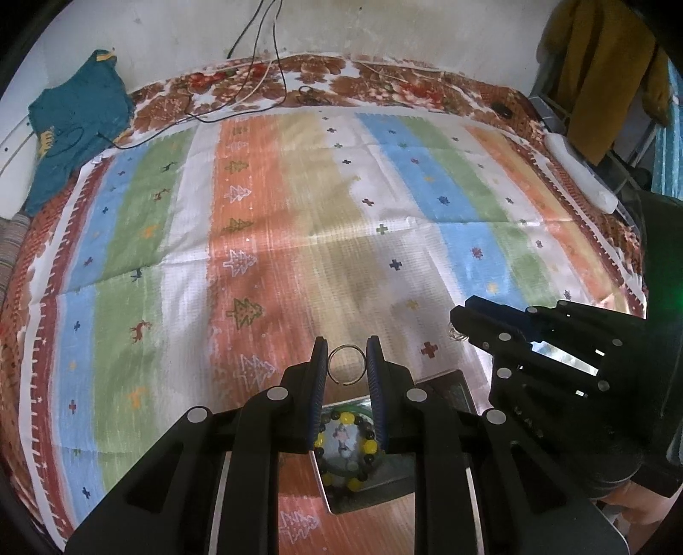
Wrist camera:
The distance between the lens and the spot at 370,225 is 35.6 cm.
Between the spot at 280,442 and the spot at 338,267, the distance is 26.6 cm.
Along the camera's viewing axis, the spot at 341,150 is 45.1 cm out.
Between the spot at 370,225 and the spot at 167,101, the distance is 72.6 cm.
